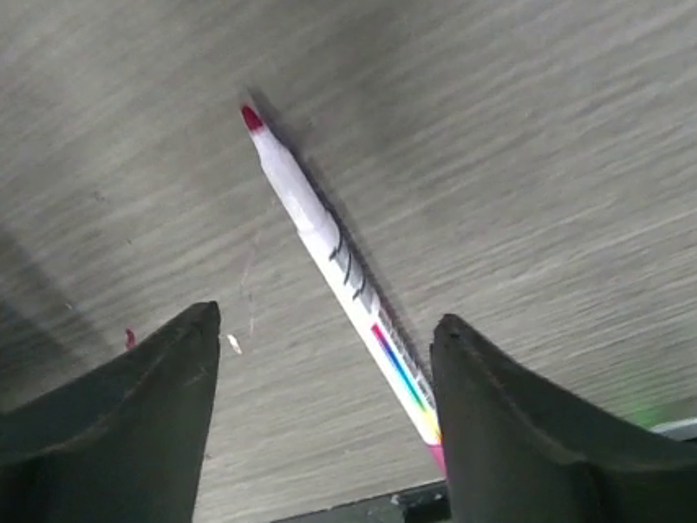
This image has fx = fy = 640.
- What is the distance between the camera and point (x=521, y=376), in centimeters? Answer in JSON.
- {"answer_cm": 10.2}
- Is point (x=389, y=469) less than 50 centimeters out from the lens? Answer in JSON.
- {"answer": true}
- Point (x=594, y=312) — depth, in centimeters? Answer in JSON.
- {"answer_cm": 19.0}
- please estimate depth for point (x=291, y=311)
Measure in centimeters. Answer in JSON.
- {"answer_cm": 19.8}
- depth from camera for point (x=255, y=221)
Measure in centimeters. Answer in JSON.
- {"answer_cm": 17.8}
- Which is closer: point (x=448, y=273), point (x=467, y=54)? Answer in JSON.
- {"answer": "point (x=467, y=54)"}
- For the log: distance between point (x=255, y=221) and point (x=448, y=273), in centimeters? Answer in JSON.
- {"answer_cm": 5.7}
